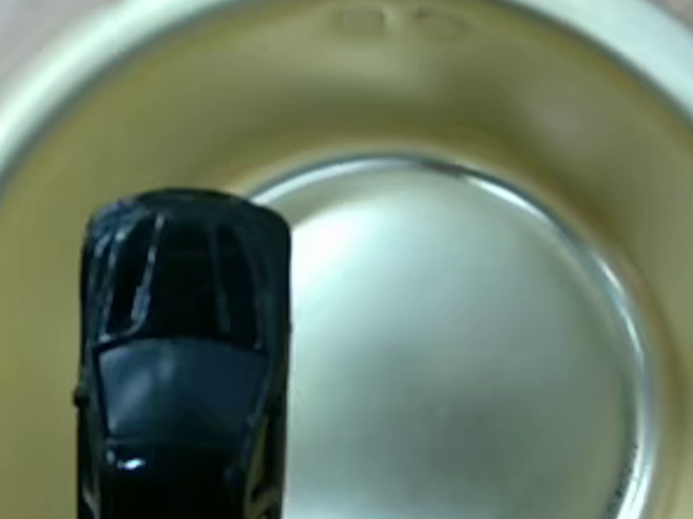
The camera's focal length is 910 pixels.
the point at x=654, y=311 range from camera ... 7.9 in
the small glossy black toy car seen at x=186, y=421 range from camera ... 4.2 in
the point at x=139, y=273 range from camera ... 4.4 in
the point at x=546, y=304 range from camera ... 8.3 in
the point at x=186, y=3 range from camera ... 6.4 in
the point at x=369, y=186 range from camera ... 8.6 in
